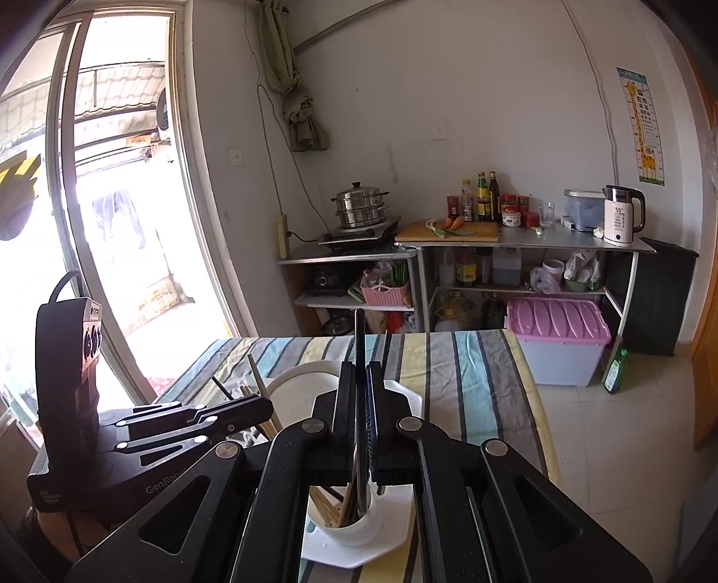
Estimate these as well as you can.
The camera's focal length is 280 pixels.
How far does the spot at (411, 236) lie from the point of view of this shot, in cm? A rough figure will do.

~116 centimetres.

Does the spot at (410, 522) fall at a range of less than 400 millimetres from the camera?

Yes.

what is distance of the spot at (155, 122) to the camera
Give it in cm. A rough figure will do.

~190 centimetres.

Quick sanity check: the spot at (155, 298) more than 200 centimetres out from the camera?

Yes.

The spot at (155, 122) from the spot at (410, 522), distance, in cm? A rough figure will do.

~354 centimetres.

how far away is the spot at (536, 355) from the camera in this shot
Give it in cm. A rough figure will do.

~103 centimetres.

